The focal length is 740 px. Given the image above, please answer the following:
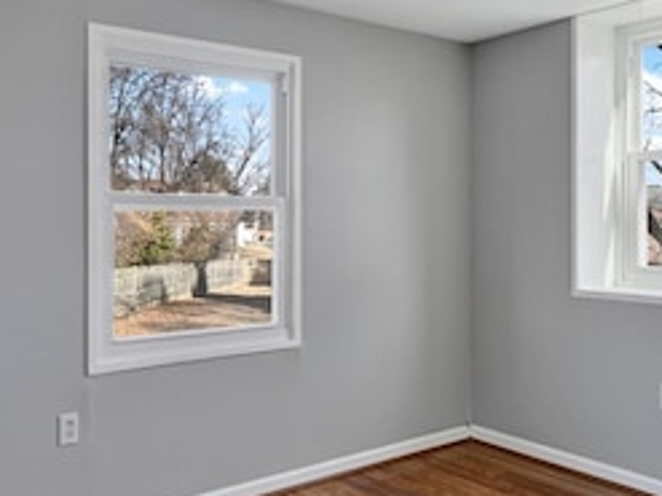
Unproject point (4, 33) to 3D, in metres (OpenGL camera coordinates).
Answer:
(-1.21, 0.80, -2.66)

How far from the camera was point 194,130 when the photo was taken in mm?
3285

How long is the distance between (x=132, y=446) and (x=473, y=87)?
2.73m

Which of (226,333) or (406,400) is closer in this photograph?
(226,333)

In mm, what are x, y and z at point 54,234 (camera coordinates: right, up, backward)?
(-1069, 56, -2802)

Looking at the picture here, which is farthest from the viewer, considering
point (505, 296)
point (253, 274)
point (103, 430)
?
point (505, 296)

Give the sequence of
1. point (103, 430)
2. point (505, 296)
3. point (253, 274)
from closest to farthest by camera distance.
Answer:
point (103, 430) < point (253, 274) < point (505, 296)

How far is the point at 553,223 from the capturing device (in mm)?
3923

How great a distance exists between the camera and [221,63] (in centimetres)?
329

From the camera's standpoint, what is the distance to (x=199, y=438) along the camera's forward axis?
3.26m

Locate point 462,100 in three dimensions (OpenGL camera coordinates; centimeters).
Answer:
(74, 86, -431)

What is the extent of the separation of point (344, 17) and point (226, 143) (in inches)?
36.9

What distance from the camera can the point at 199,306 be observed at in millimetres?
3332

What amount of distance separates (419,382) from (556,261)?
982mm

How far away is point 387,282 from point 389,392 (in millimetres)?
587

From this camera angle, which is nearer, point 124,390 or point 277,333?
point 124,390

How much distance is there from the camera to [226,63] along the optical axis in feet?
10.8

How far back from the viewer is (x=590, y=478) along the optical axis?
3774 millimetres

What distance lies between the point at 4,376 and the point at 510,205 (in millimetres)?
2714

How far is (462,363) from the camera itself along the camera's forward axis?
4365 millimetres

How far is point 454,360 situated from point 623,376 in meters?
0.96

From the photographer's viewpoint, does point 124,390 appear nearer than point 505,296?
Yes

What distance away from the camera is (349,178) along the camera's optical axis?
3.81 m
